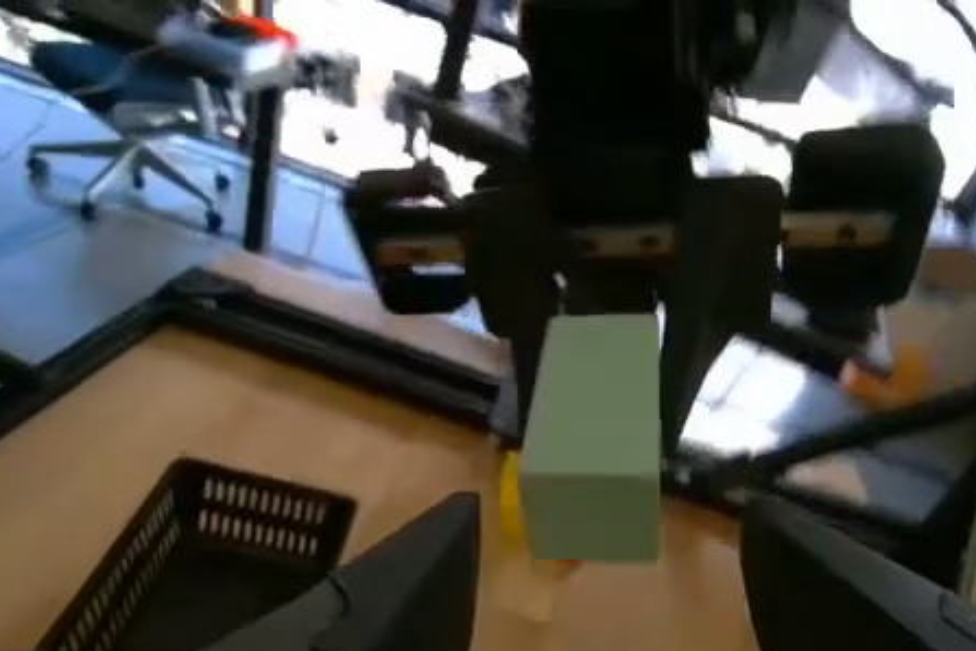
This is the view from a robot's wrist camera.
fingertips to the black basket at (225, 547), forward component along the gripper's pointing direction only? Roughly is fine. Around 295 millimetres
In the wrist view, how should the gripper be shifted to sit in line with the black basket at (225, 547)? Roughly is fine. 214 millimetres left, 188 millimetres down
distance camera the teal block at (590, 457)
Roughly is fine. Around 134 millimetres
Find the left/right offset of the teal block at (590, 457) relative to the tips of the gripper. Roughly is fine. 1 millimetre left
